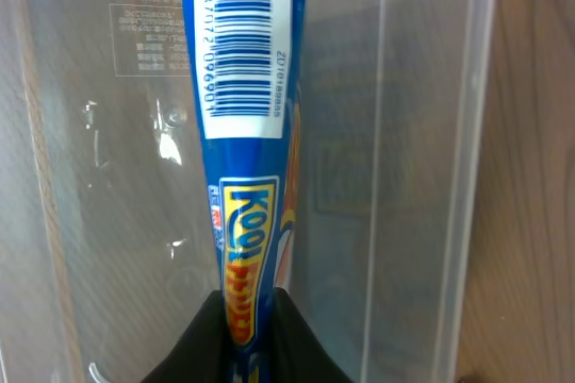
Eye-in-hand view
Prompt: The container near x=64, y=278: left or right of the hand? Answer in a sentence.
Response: The container lies to the gripper's left.

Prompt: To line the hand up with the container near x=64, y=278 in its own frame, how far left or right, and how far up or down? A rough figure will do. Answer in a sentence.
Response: The alignment correction needed for the container near x=64, y=278 in the gripper's own frame is 8 centimeters to the left and 3 centimeters down.

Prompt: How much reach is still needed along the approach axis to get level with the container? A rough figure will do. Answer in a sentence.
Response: In the pointing direction, the distance still to close between the jaws and the container is 6 centimeters.

